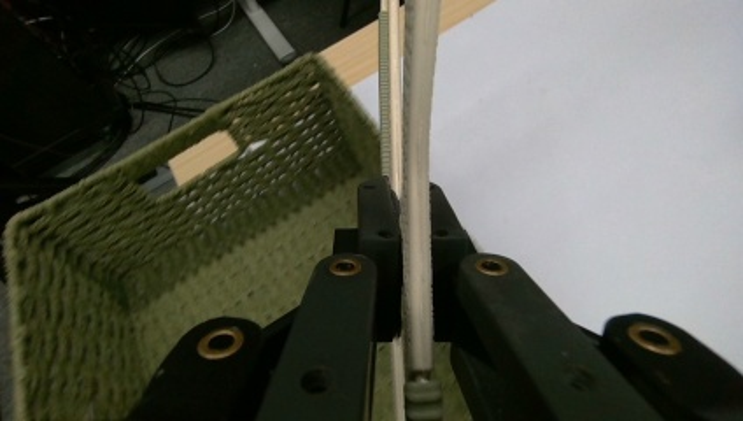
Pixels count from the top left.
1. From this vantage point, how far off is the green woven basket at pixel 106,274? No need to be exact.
About 34 centimetres from the camera.
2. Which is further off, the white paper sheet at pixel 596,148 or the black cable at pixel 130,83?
The more distant is the black cable.
